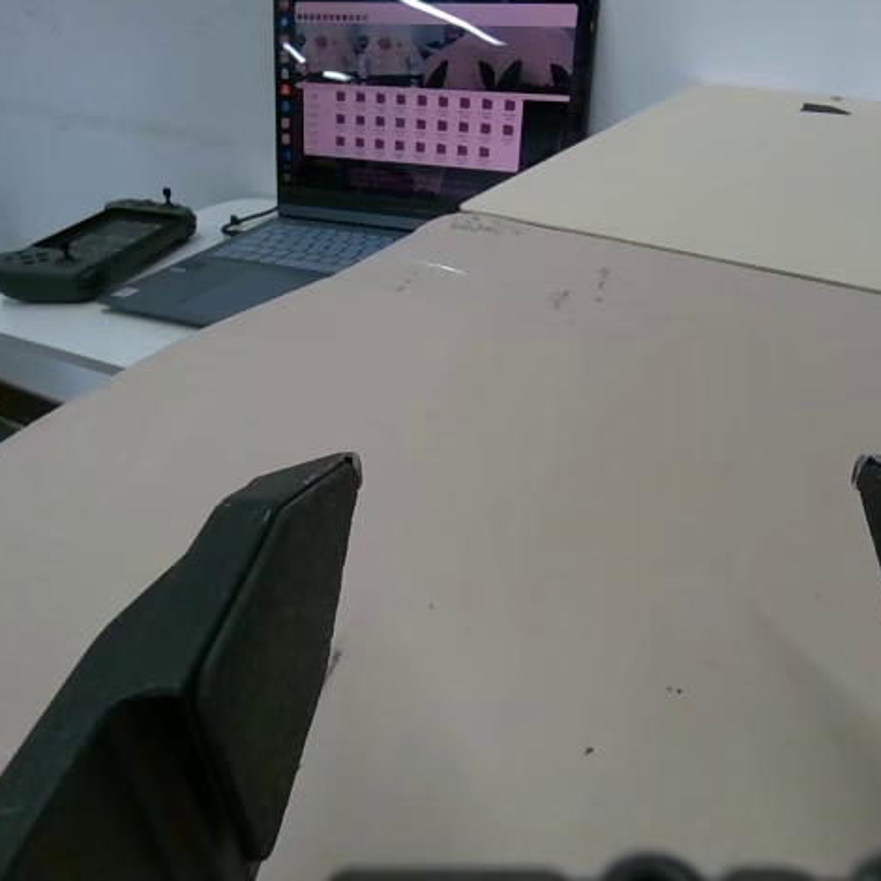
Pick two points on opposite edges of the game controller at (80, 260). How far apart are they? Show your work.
Actual size: about 18.4 cm
Endpoints: (4, 295), (190, 211)
Size in pixels = sqrt((190 - 4)^2 + (295 - 211)^2) = 204 px
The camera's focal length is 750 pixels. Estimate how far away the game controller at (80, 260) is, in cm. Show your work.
Depth = focal length * actual size / size in pixels = 750 * 18.4 / 204 = 67.6 cm
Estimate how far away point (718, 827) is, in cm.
10.8
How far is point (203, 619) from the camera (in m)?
0.06
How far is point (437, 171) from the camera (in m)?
0.73
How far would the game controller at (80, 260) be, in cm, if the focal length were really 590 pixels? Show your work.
Depth = focal length * actual size / size in pixels = 590 * 18.4 / 204 = 53.2 cm
